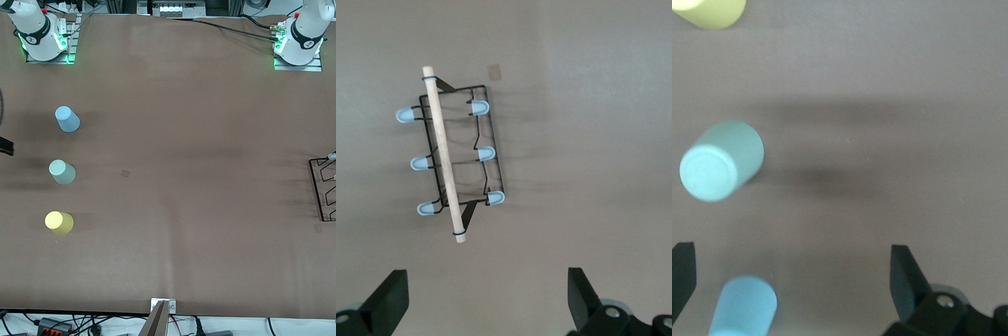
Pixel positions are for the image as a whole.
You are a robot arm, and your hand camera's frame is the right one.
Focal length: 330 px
In the photo, the grey-green cup @ (720, 161) is found to the left of the gripper.
The separation between the fingertips and the blue cup @ (743, 308) measures 28.0cm.
The grey-green cup @ (720, 161) lies ahead of the gripper tips, along the gripper axis, by 13.8cm.
According to the wrist camera, the grey-green cup @ (720, 161) sits relative to the claw's center line at 1.8cm up.
